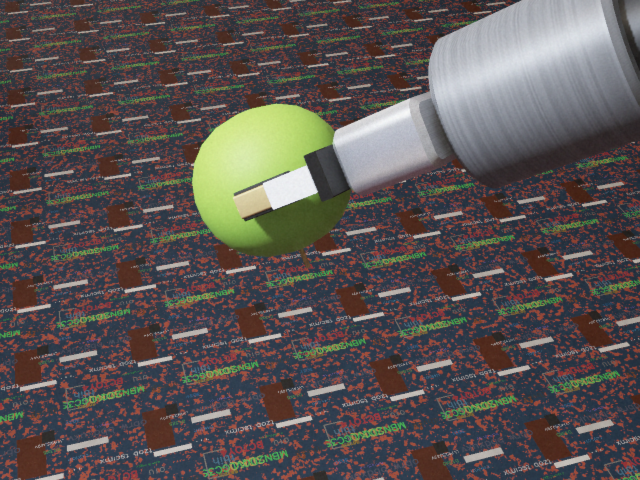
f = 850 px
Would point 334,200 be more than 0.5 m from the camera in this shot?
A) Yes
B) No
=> B) No
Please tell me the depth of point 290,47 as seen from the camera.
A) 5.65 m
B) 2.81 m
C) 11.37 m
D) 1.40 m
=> B) 2.81 m
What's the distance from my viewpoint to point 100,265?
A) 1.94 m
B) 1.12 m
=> A) 1.94 m
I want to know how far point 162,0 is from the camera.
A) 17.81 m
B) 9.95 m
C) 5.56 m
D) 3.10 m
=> D) 3.10 m
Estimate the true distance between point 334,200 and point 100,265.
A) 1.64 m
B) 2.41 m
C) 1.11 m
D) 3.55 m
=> A) 1.64 m
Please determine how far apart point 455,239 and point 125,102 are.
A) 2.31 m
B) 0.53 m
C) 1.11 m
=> C) 1.11 m
